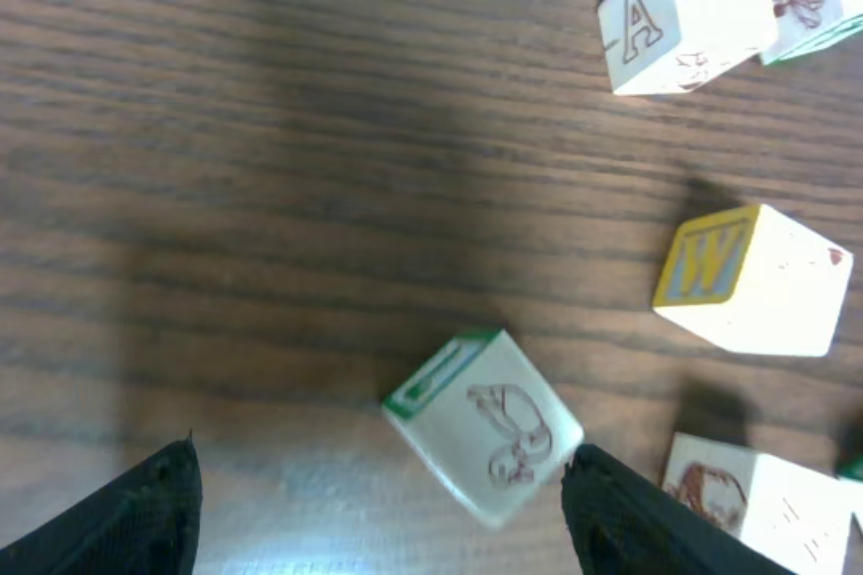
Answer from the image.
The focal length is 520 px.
Do you disagree or agree: the gripper isn't to the left of the dog block at pixel (676, 40) in the wrist camera image.
A) agree
B) disagree
B) disagree
Which of right or left would make the claim 'the bird block at pixel (755, 273) isn't on the gripper's ___' the truth, judging by the camera view?
A) right
B) left
B) left
